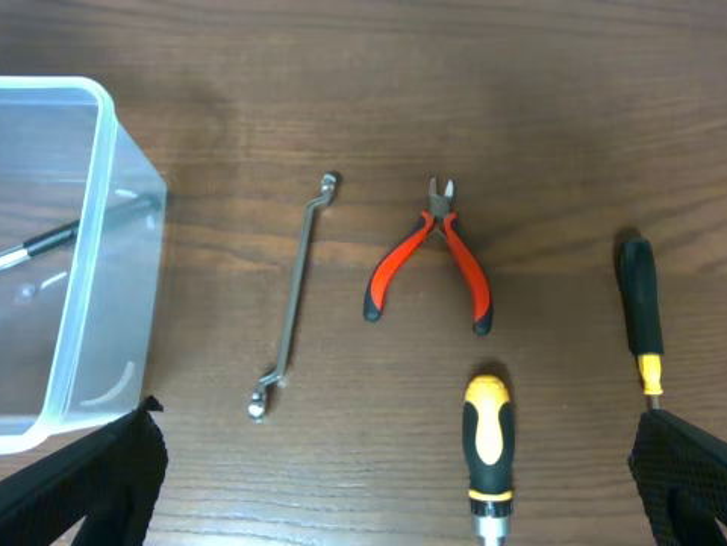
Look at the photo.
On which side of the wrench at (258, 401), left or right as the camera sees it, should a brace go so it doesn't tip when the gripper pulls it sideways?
right
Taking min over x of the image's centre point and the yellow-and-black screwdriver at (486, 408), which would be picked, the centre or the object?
the centre
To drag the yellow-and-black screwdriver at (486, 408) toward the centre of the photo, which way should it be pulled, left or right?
left
